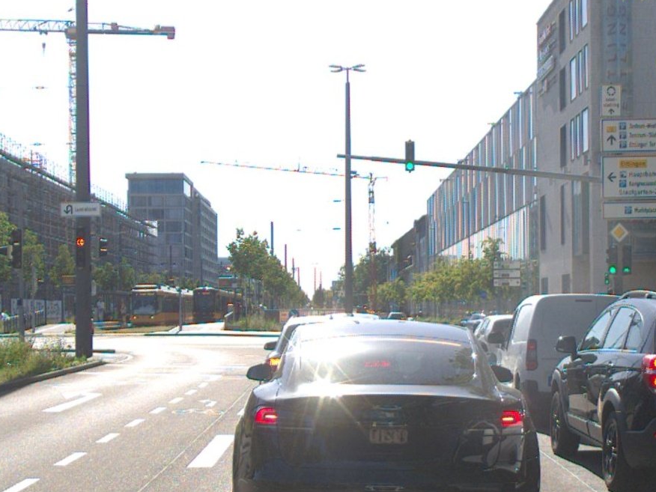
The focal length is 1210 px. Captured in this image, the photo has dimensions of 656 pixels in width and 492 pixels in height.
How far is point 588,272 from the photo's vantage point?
7475 centimetres

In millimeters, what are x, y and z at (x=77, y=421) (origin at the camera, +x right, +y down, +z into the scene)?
(-3374, 2260, 16373)

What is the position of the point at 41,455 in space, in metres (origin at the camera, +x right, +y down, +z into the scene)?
(-2.99, 2.08, 12.65)

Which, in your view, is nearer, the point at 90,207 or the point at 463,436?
the point at 463,436

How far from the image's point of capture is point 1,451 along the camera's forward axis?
513 inches

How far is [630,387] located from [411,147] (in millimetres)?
24875

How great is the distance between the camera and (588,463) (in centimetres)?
1236

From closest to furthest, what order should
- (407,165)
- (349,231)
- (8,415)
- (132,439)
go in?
(132,439)
(8,415)
(407,165)
(349,231)

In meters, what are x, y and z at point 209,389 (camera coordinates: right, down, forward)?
(-2.28, 2.61, 23.22)

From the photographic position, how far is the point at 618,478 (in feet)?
34.4

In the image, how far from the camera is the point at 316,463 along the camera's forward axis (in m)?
6.98

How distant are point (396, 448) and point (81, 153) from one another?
2890 cm

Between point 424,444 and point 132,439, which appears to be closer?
point 424,444

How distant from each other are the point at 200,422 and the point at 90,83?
66.9 ft

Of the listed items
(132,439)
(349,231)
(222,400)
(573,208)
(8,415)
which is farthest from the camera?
(573,208)

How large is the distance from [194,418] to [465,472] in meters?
10.4

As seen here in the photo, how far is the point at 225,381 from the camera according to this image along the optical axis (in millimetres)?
25532

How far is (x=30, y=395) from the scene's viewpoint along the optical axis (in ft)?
69.3

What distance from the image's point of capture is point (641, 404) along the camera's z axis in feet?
32.5

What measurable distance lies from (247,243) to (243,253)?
1484mm

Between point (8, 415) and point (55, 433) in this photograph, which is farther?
point (8, 415)

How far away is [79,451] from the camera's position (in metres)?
13.1

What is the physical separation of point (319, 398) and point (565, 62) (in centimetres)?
7232
